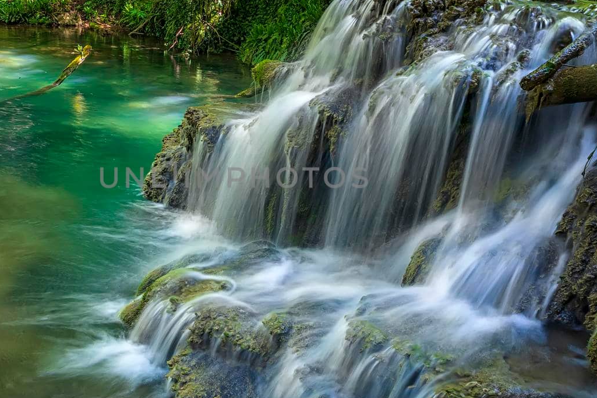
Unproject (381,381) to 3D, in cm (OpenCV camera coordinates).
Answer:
(51, 114, 412)

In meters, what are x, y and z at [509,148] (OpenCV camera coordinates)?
(1.79, -0.44, 5.66)

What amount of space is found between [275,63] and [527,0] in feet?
11.9

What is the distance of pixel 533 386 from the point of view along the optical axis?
383cm

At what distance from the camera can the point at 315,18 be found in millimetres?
14608

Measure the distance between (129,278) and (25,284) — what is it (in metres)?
1.00

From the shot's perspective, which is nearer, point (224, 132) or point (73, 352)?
point (73, 352)

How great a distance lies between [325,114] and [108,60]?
1214cm

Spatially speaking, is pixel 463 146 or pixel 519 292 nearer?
pixel 519 292

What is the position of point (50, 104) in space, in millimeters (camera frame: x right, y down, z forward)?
(-5206, -1989, 12919)

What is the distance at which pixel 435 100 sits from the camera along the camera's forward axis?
6.00 m

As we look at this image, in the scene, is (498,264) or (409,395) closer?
(409,395)

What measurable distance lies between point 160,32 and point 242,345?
17828mm

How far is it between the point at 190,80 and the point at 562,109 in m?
11.1

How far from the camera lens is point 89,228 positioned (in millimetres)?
7466

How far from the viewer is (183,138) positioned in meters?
8.56

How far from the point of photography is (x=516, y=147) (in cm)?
568

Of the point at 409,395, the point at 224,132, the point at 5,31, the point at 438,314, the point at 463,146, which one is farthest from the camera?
the point at 5,31

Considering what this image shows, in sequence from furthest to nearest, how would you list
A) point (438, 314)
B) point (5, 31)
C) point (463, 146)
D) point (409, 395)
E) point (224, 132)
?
point (5, 31)
point (224, 132)
point (463, 146)
point (438, 314)
point (409, 395)

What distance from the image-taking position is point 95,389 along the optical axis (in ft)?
15.3

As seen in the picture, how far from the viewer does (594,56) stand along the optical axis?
5706 mm

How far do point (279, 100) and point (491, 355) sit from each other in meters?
4.48

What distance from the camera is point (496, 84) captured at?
5801 mm
